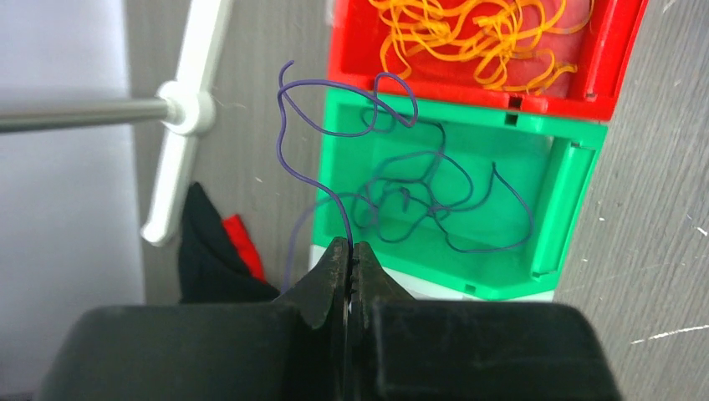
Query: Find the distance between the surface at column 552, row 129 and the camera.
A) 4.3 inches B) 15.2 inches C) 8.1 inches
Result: C
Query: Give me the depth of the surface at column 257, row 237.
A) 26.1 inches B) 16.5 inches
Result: B
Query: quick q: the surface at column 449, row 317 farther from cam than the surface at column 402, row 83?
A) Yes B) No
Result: B
